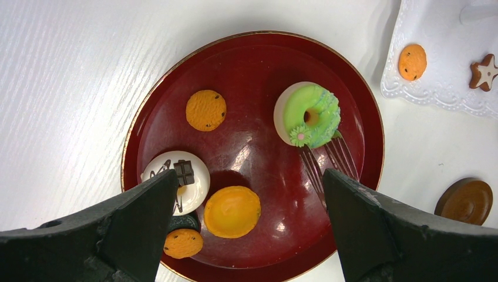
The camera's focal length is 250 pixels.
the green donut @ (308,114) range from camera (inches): 10.3
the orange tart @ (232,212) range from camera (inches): 10.8
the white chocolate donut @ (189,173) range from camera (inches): 9.7
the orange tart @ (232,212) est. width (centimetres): 6.2
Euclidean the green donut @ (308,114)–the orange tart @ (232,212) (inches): 5.2
